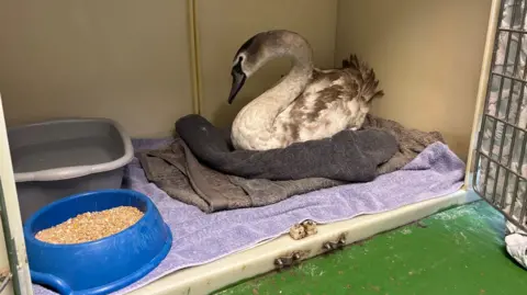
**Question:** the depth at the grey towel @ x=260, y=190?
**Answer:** 189.6 cm

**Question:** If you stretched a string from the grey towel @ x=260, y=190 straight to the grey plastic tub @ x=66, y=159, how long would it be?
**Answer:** 55.0 cm

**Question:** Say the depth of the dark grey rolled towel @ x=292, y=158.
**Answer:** 196.1 cm

